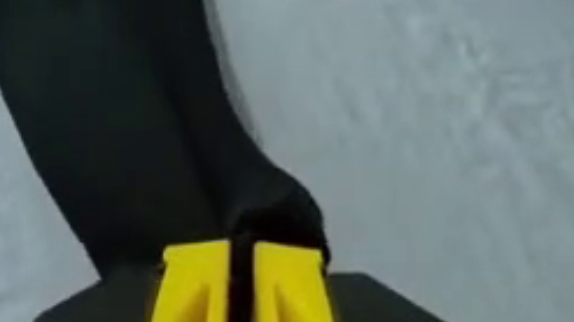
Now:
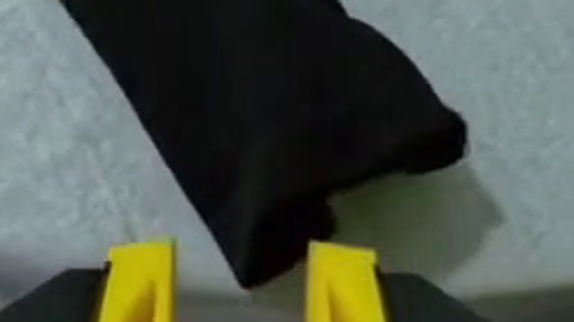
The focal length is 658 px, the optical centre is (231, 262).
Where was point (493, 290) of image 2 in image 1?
out of view
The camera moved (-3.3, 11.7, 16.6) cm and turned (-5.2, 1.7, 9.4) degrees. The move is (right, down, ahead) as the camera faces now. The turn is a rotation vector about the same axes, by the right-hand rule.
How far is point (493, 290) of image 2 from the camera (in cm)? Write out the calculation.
In image 1: out of view, so can't triangulate
Depth by eye: about 24.1 cm
